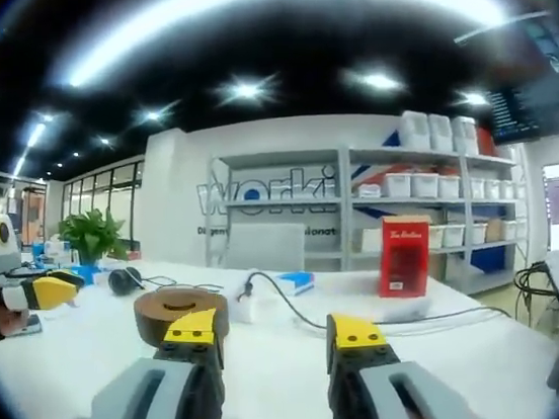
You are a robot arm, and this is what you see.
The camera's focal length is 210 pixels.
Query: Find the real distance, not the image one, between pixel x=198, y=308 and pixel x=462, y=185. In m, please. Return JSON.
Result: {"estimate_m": 2.77}
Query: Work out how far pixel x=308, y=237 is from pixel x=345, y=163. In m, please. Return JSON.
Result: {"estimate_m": 1.09}
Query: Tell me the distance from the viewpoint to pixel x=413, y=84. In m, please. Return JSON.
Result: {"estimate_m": 2.09}
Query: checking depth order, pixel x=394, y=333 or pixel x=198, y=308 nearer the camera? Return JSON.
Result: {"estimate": "pixel x=198, y=308"}
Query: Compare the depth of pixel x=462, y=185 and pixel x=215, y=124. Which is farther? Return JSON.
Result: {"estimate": "pixel x=215, y=124"}
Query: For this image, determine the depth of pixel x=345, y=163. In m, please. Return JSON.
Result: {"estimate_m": 2.08}
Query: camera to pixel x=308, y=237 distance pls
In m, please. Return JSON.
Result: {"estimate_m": 2.71}
